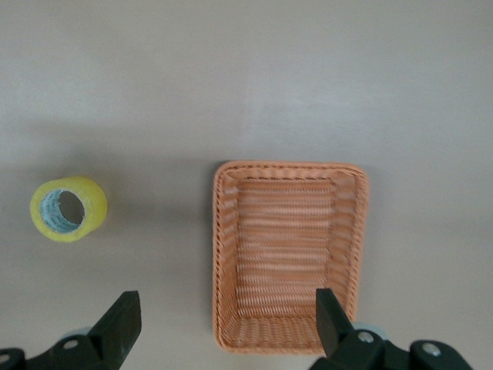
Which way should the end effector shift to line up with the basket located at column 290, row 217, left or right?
right
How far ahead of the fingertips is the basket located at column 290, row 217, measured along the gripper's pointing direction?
about 37.6 centimeters
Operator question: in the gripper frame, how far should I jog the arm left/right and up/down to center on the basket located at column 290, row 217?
right: 9.0 centimeters, down: 4.1 centimeters
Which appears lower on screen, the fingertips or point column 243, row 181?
the fingertips
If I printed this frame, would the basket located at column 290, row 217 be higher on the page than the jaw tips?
yes
